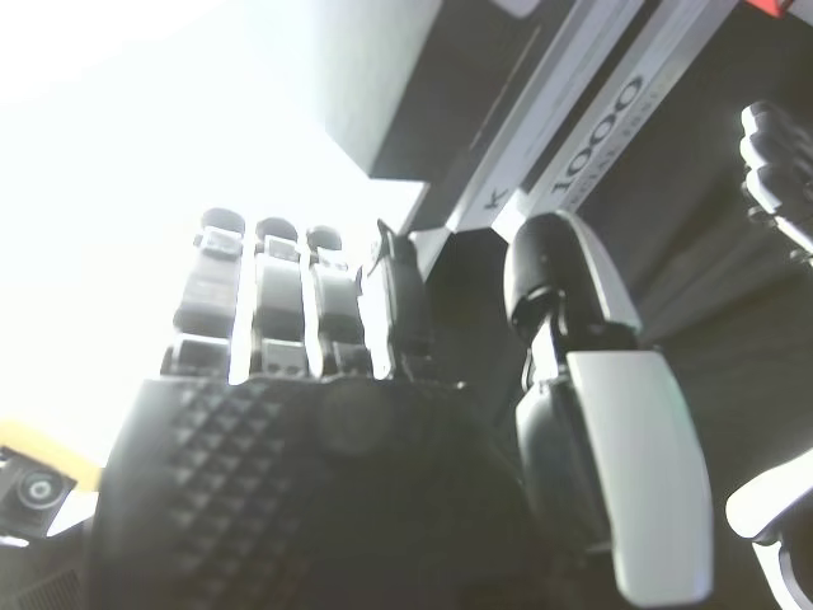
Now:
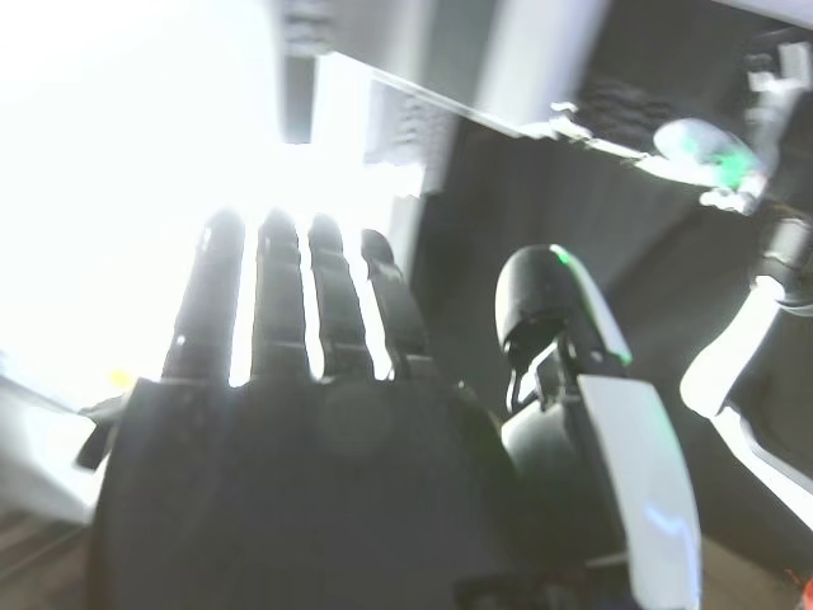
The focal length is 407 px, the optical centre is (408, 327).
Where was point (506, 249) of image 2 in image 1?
hidden
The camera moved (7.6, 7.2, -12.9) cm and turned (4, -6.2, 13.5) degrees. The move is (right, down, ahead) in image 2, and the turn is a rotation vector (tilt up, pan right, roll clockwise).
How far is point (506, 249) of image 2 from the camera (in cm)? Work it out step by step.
In image 1: hidden, so can't triangulate
Depth by eye ≈ 88.5 cm
